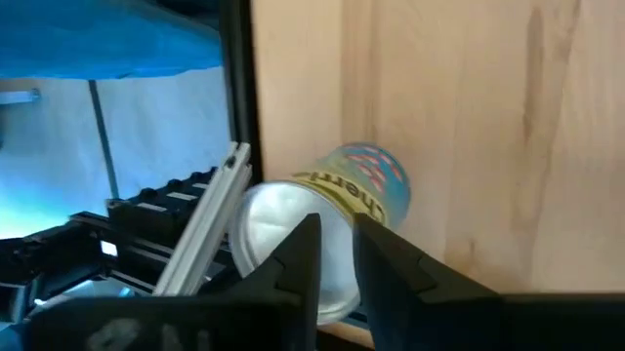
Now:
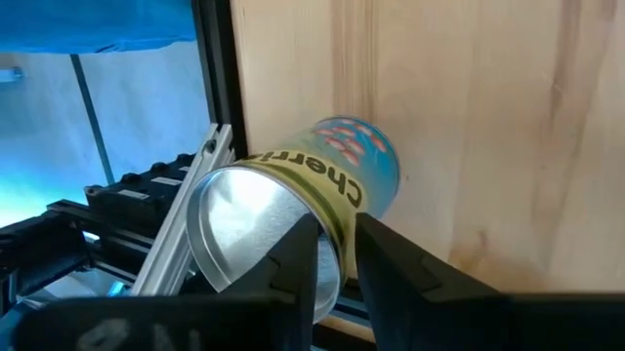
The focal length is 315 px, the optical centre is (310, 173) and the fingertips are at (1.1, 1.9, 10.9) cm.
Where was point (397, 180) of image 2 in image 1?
[408, 205]
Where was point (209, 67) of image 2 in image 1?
[232, 92]
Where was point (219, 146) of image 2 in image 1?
[238, 162]
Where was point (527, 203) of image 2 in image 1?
[509, 215]
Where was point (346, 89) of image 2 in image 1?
[352, 119]
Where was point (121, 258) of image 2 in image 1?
[137, 267]
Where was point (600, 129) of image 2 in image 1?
[564, 151]
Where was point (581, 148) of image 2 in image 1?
[551, 168]
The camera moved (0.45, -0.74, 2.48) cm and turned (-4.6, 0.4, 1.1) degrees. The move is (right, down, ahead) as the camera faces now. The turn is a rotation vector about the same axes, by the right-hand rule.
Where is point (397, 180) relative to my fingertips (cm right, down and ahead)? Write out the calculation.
Same point in image 1: (408, 205)
Lens distortion: small
With the camera's turn undone = (408, 205) rotated by (4.6, -0.4, -1.1) degrees = (405, 178)
Shift in x = 405 - 397 = 8 px, too small to triangulate
Depth ≈ 16.5 cm
Right of the camera = (x - centre x) × depth / focal length = (397 - 310) × 16.5 / 315 = 4.6 cm
Down from the camera = (y - centre y) × depth / focal length = (180 - 173) × 16.5 / 315 = 0.4 cm
From the fingertips = (right, down, depth) - fingertips = (4.6, 0.4, 16.5) - (1.1, 1.9, 10.9) = (3.5, -1.5, 5.6) cm
Would closing now pinch that exact spot? no
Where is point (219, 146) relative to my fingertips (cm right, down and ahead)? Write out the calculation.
Same point in image 1: (238, 162)
Lens distortion: small
With the camera's turn undone = (238, 162) rotated by (4.6, -0.4, -1.1) degrees = (235, 138)
Shift in x = 235 - 219 = 16 px
Pixels from centre = 235 - 310 = -75 px
Depth = (focal length × move right - pixels from centre × move ahead) / shift = (315 × 0.45 - (-75) × 2.48) / 16 = (141.75 - (-186)) / 16 = 327.75 / 16 = 20.5 cm
Right of the camera = (x - centre x) × depth / focal length = (219 - 310) × 20.5 / 315 = -5.9 cm
Down from the camera = (y - centre y) × depth / focal length = (146 - 173) × 20.5 / 315 = -1.8 cm
From the fingertips = (right, down, depth) - fingertips = (-5.9, -1.8, 20.5) - (1.1, 1.9, 10.9) = (-7.0, -3.7, 9.6) cm
Would closing now pinch that exact spot? no
